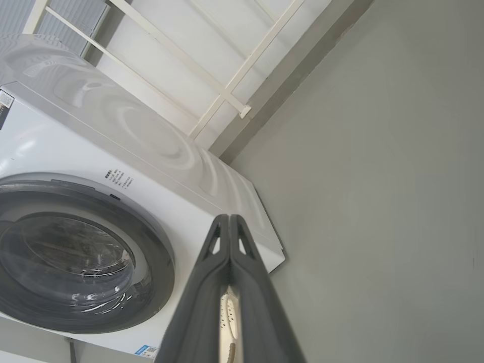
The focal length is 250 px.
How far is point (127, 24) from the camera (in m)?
1.01
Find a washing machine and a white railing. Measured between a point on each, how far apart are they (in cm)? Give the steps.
Washing machine: pixel (63, 195), depth ≈ 41.3 cm
White railing: pixel (175, 52), depth ≈ 97.3 cm
Difference across the image ≈ 53.9 cm
Depth difference = 97.3 - 41.3 = 56.0 cm
Distance = sqrt(difference across the image^2 + depth difference^2) = sqrt(53.9^2 + 56.0^2) = 77.7 cm
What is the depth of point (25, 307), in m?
0.57
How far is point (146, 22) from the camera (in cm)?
89.8
